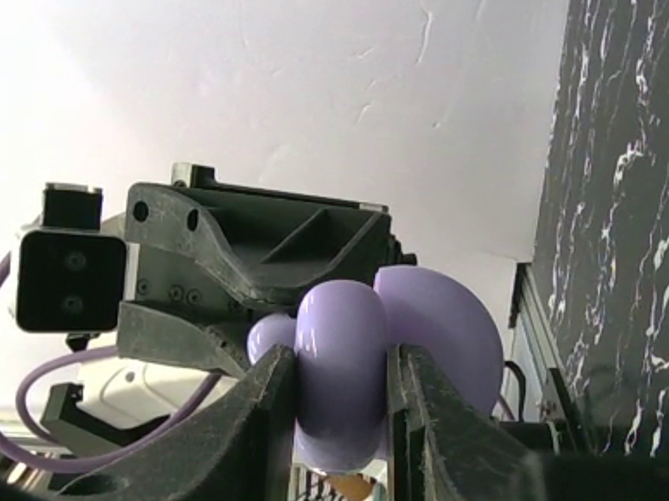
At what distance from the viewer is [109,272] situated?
0.29m

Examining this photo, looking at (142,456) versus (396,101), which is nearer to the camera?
(142,456)

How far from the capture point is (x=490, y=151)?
2.547 feet

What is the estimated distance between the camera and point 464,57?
0.74 meters

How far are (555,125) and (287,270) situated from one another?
1.944ft

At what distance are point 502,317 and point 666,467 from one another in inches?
34.18

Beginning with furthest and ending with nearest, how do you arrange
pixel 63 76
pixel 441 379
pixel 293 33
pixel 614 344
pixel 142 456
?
pixel 63 76, pixel 293 33, pixel 614 344, pixel 441 379, pixel 142 456

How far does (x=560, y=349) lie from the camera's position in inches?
25.12

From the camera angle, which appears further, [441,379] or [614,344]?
[614,344]

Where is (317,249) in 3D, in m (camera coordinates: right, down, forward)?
(-0.006, 0.000, 0.229)

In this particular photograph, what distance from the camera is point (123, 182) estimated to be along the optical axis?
0.85m

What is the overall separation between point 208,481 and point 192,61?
754mm

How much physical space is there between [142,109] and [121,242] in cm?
55.1

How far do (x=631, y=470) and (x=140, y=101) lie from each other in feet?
2.71

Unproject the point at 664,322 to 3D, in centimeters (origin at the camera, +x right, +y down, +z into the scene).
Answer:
(19.7, 4.3, 39.1)

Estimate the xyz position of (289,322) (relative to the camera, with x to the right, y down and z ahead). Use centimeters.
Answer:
(-1.1, 1.8, 16.6)

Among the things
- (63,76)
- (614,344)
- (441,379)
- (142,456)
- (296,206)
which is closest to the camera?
(142,456)

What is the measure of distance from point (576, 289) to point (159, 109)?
506 millimetres

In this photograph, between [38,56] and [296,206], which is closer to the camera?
[296,206]

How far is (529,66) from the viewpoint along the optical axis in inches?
28.77

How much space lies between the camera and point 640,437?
41.7 cm

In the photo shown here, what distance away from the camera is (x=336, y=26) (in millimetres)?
740

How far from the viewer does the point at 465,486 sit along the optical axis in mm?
67
